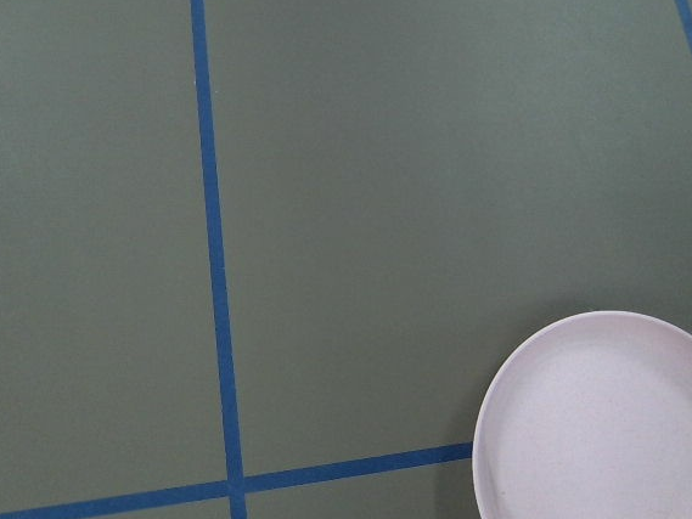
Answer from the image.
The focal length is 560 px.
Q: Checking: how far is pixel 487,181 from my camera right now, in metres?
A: approx. 0.422 m
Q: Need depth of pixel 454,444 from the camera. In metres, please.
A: approx. 0.379 m
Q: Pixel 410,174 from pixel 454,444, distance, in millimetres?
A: approx. 193 mm
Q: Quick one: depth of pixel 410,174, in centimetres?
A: approx. 41.9 cm
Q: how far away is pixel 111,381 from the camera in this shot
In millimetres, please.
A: approx. 372 mm
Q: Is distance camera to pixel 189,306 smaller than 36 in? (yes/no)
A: yes
